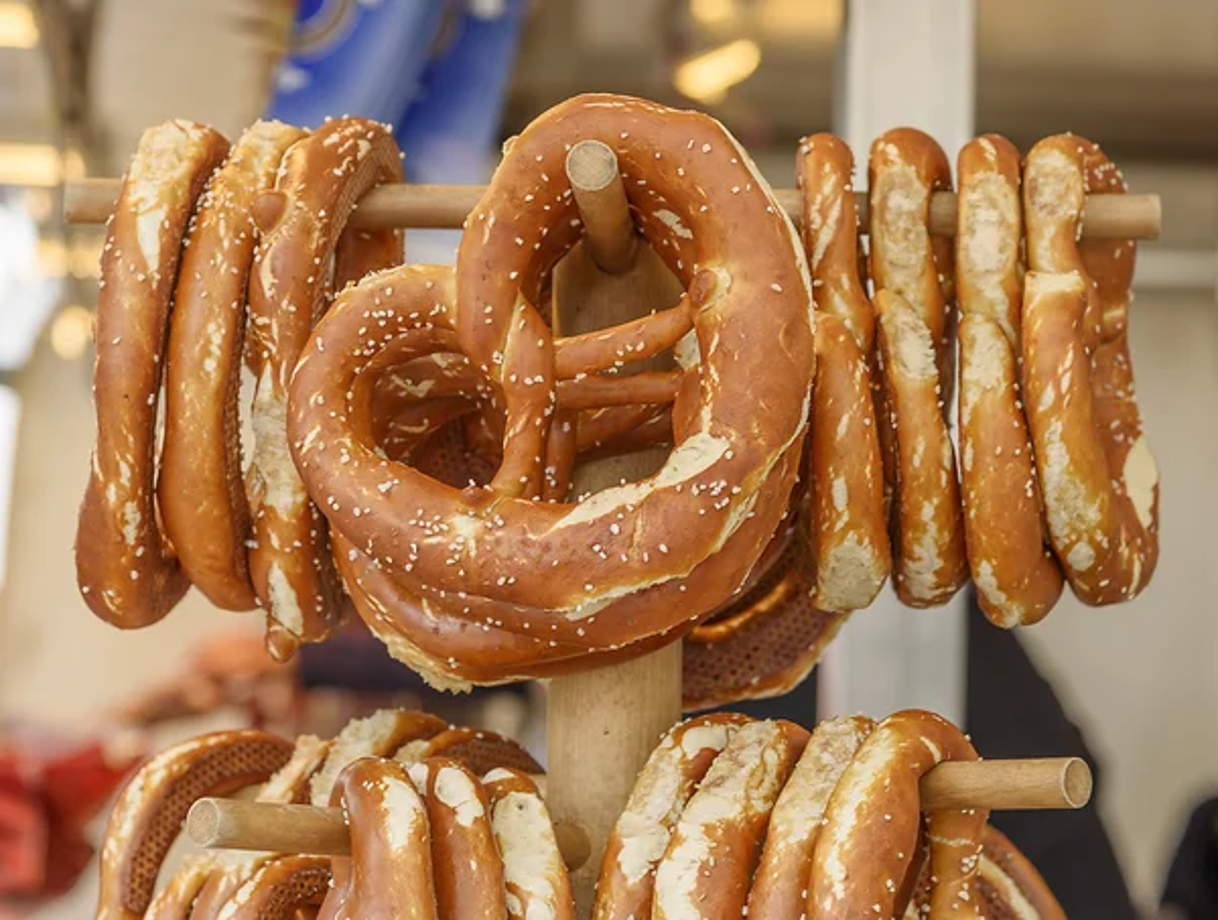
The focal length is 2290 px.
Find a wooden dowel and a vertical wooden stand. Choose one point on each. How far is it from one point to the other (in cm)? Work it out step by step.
Wooden dowel: pixel (461, 198), depth ≈ 74.5 cm
Vertical wooden stand: pixel (644, 685), depth ≈ 75.0 cm
Difference in the image plane ≈ 16.9 cm
Depth difference = 75.0 - 74.5 = 0.5 cm
Total distance = √(difference in the image plane² + depth difference²) = √(16.9² + 0.5²) = 16.9 cm
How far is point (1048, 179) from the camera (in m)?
0.741
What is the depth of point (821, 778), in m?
0.684
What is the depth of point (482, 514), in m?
0.668
